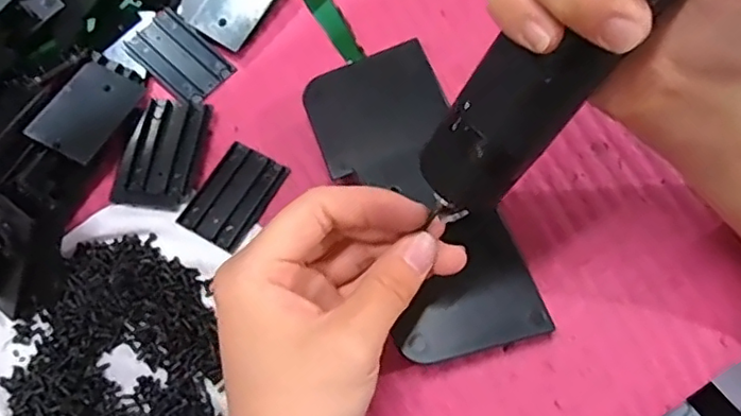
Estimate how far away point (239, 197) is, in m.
0.328
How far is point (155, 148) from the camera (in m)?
0.330
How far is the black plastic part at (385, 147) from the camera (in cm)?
30.9
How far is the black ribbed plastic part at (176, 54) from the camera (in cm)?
35.4
